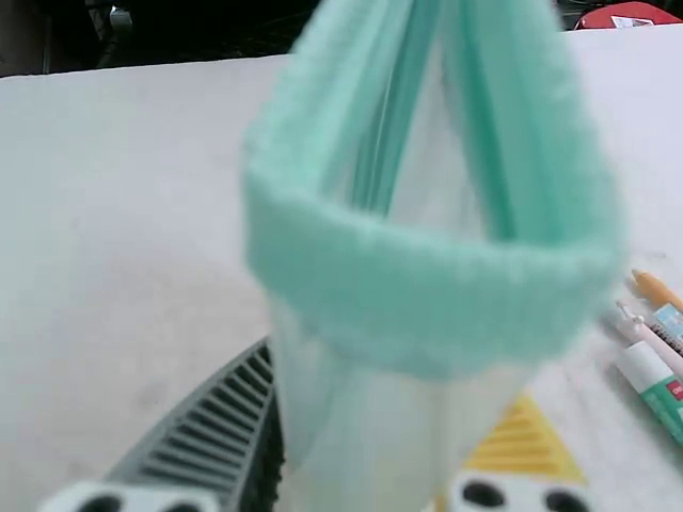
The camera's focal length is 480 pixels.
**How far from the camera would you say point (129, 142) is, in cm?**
35.2 centimetres

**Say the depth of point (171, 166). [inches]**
13.4 inches

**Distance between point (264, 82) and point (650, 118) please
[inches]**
12.6 inches

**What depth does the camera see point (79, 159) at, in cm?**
34.0 centimetres

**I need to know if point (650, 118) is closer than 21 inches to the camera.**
yes

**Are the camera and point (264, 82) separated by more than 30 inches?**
no

